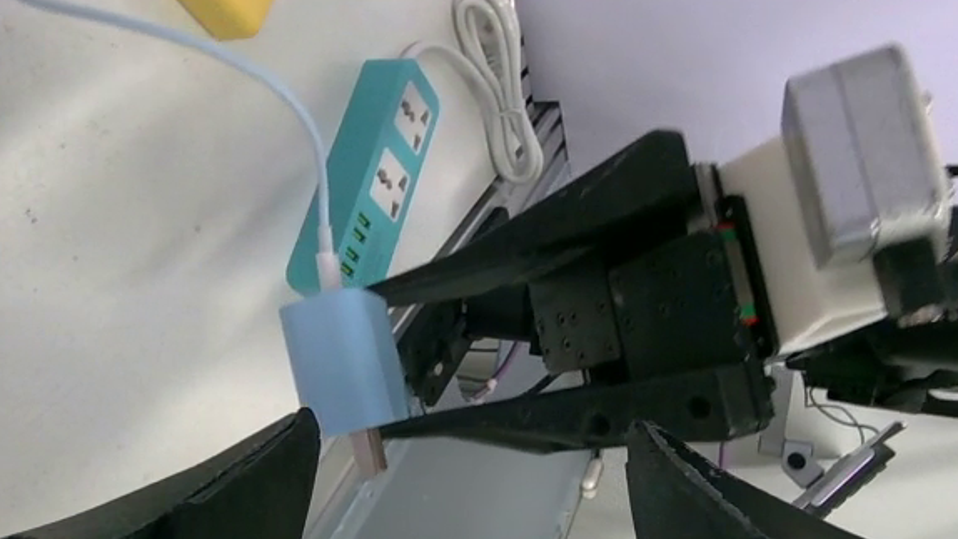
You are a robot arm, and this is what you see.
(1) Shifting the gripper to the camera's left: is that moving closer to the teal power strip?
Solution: yes
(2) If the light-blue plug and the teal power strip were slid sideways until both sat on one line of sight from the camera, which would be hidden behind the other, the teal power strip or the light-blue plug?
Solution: the teal power strip
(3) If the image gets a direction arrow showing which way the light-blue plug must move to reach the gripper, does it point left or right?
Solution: right
